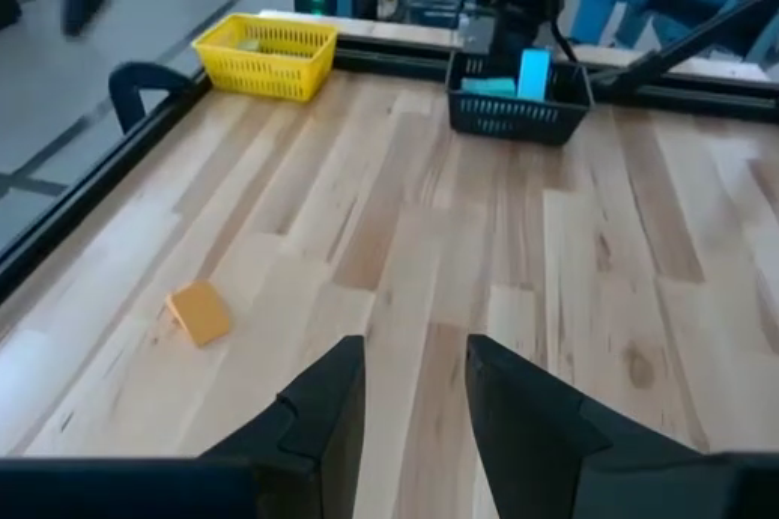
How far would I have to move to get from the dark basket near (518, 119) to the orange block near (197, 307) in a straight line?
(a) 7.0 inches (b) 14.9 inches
(b)
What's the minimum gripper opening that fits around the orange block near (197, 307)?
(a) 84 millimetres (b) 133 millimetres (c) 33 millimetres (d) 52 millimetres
(c)
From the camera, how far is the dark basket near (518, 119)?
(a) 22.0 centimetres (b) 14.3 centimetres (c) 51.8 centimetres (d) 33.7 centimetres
(c)
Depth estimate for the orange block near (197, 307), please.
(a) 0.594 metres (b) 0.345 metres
(b)
